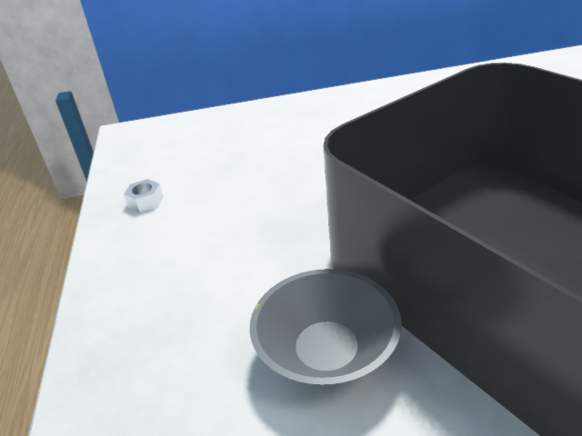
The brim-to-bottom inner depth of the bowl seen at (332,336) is 2.0 cm.
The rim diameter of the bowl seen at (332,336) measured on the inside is 7.3 cm.
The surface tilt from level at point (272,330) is 46°.
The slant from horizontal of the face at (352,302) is 46°.
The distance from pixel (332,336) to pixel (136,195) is 20.9 cm.
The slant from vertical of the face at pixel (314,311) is 44°.
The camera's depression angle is 37°.
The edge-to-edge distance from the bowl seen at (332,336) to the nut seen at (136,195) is 16.3 cm.
